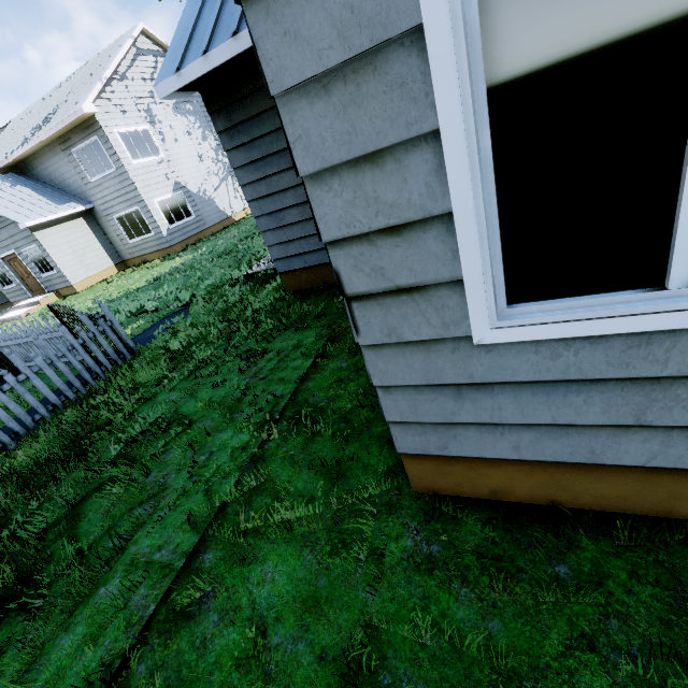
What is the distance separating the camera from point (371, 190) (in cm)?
121

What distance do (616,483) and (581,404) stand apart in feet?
1.80

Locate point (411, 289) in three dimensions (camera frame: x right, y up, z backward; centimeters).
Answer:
(27, 22, -138)

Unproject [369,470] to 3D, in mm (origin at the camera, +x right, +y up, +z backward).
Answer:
(184, -918, -2500)

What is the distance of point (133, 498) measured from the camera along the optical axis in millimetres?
3066

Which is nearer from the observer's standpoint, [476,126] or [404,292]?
[476,126]

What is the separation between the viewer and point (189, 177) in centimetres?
1845

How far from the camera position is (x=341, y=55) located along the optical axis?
101 cm

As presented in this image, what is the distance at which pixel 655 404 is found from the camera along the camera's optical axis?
132 cm

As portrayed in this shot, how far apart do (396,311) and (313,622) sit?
5.51 feet

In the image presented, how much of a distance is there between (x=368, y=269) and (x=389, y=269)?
88 millimetres

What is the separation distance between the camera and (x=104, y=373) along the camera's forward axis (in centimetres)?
636

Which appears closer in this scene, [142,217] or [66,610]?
[66,610]

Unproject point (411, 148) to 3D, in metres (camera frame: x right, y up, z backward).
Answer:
(0.22, 0.62, -1.10)

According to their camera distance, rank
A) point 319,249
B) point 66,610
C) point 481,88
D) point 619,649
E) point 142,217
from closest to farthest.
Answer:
point 481,88
point 619,649
point 66,610
point 319,249
point 142,217

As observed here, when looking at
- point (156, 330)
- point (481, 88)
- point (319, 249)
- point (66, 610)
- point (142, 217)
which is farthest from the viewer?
point (142, 217)

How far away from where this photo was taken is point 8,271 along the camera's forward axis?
17438 mm

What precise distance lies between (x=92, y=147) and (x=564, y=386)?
20.4m

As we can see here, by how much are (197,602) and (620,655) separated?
2.15 metres

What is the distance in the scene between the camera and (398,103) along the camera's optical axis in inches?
40.9

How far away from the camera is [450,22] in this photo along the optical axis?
0.90 metres

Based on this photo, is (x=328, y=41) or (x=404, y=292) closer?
(x=328, y=41)

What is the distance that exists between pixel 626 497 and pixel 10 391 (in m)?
9.97
